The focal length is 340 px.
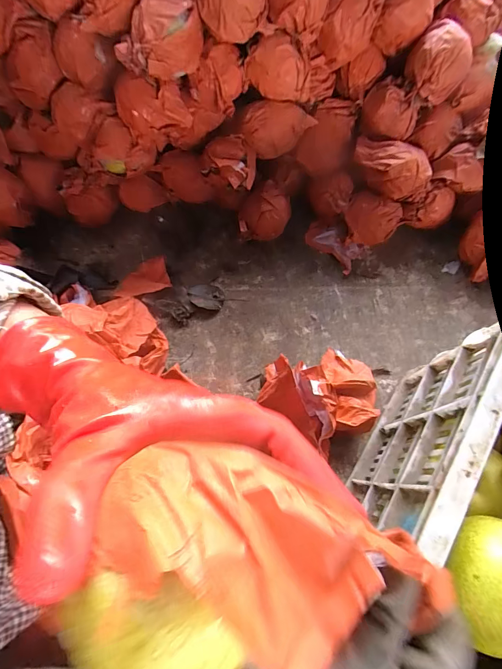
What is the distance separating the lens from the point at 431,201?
0.572 meters

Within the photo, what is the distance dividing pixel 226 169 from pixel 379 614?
0.526 meters

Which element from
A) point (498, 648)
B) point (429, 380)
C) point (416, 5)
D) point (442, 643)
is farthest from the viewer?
point (416, 5)

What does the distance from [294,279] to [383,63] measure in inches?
14.18

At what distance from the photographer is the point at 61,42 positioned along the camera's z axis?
1.593 feet

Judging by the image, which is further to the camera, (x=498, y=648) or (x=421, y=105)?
(x=421, y=105)

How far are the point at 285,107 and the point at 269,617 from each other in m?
0.611

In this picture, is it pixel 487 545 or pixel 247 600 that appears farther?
pixel 487 545

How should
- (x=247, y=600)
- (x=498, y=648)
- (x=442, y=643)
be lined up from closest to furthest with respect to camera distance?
(x=247, y=600), (x=442, y=643), (x=498, y=648)

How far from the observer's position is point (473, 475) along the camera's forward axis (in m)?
0.236

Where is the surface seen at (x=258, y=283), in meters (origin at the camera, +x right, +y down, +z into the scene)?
(0.014, -0.092, 0.612)

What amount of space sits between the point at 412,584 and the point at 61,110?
690 mm

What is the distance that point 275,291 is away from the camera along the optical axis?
60.4 centimetres

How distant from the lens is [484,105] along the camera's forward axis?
545mm

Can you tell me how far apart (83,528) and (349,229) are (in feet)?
1.951

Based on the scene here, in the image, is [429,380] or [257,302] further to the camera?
[257,302]

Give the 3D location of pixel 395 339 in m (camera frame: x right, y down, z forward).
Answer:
(0.239, 0.009, 0.563)

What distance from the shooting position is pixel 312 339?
1.860 ft

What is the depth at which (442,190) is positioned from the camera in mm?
566

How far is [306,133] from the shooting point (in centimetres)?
54.0

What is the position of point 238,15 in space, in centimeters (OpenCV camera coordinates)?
(-1.7, -41.8, 44.6)

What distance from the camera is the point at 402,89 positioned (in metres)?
0.513

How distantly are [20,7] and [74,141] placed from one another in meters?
0.176
